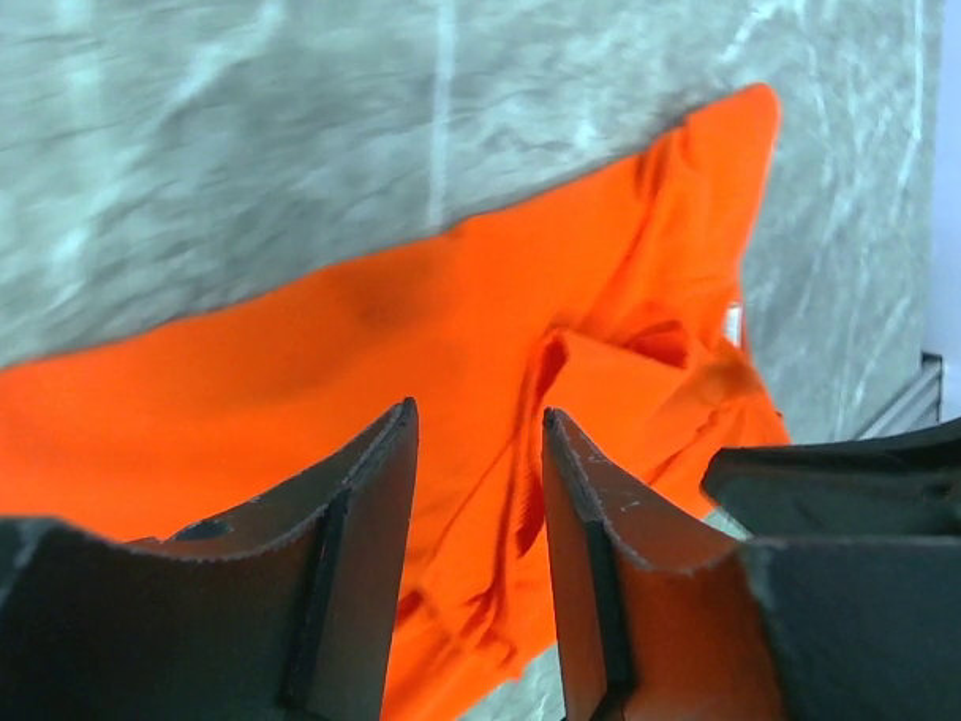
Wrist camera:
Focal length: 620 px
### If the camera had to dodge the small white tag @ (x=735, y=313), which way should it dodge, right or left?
left

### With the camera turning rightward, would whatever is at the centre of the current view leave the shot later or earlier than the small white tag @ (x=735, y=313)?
earlier

